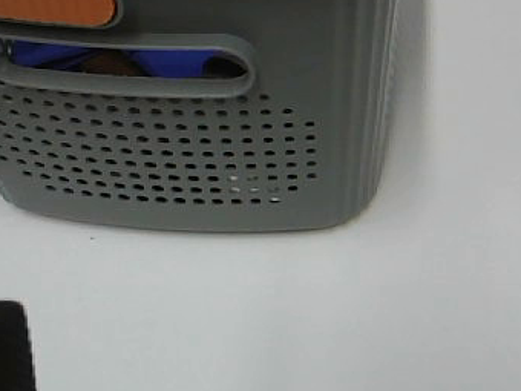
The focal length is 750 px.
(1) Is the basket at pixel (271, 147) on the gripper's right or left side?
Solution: left
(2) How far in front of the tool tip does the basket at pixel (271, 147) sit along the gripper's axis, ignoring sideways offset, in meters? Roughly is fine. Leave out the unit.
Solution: 0.25
